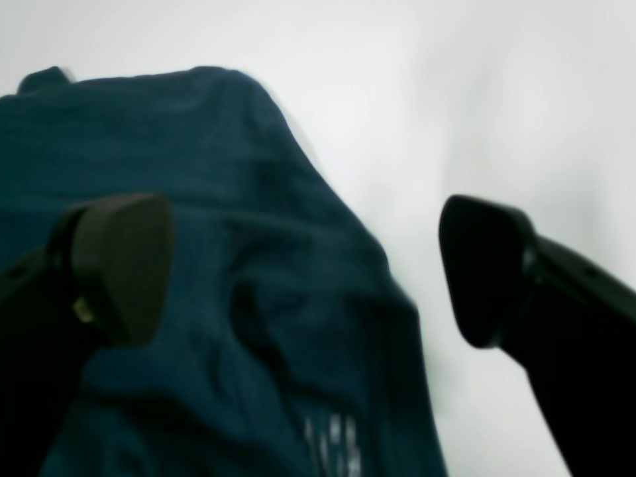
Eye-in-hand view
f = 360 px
Work out whether pixel (484, 45) or pixel (431, 391) is the more distant one.
A) pixel (484, 45)
B) pixel (431, 391)
Answer: A)
Camera-wise, pixel (480, 42) or pixel (161, 50), which is closer?
A) pixel (480, 42)
B) pixel (161, 50)
Answer: A)
Say the depth of pixel (369, 445).
A) 8 centimeters
B) 17 centimeters
Answer: B)
From where this photo was taken, how far away is pixel (466, 127)?
A) 40 centimeters
B) 11 centimeters
C) 79 centimeters
D) 21 centimeters
Answer: D)
Estimate the camera's range to pixel (145, 409).
A) 10 centimeters
B) 18 centimeters
Answer: B)
Give me the direct distance from pixel (369, 445) to pixel (145, 409).
A) 11 centimeters
B) 4 centimeters
C) 7 centimeters
D) 2 centimeters
Answer: A)
How distant is pixel (161, 50) from pixel (431, 391)?
A) 28 centimeters
B) 15 centimeters
C) 8 centimeters
Answer: A)
